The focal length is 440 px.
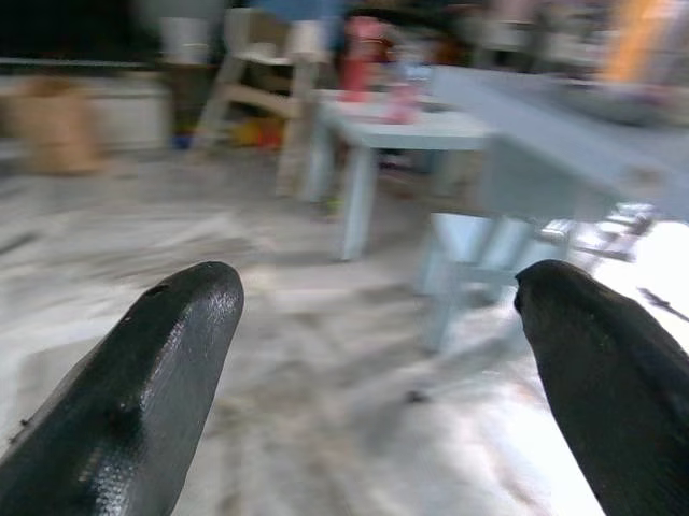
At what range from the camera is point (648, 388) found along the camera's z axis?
0.063 m

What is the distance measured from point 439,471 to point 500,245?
1.743 ft

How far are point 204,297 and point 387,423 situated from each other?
994 mm

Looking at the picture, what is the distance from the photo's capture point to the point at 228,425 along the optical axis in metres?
0.933

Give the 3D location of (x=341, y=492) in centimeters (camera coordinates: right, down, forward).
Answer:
(-0.5, 47.1, 85.6)

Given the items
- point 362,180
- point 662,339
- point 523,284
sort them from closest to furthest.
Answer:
point 662,339 → point 523,284 → point 362,180

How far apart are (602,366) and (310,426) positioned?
37.90 inches

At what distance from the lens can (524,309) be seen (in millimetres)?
101

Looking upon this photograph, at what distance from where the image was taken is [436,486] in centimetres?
88.9

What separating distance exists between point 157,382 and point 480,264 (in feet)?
3.461

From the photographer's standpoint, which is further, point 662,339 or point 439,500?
point 439,500

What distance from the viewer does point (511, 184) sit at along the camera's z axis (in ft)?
2.931

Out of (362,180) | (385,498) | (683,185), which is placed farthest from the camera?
(362,180)

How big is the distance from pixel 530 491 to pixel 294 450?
0.501 metres

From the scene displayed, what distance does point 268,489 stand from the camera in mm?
845

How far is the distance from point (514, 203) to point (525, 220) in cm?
12.7

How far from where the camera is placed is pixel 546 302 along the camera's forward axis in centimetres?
9.0

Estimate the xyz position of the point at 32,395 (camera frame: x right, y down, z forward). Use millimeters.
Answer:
(-665, 303, 932)

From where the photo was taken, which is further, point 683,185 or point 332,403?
point 332,403

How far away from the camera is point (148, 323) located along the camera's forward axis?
0.224 ft

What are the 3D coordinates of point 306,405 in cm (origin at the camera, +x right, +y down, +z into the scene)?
(-8.7, 34.8, 99.7)

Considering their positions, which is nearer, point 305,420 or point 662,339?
point 662,339

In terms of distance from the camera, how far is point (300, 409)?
0.987 meters
